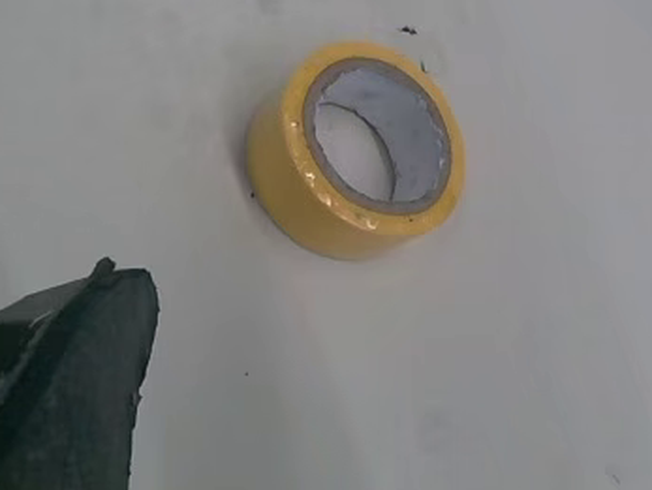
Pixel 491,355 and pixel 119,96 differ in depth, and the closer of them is pixel 119,96.
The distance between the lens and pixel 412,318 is 17 cm.
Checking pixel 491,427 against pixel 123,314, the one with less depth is pixel 123,314.
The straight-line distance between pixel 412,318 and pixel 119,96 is 8 cm.
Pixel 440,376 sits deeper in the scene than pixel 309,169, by 2 cm.
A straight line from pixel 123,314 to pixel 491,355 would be 11 cm long.
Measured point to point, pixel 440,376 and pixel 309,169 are 6 cm apart.
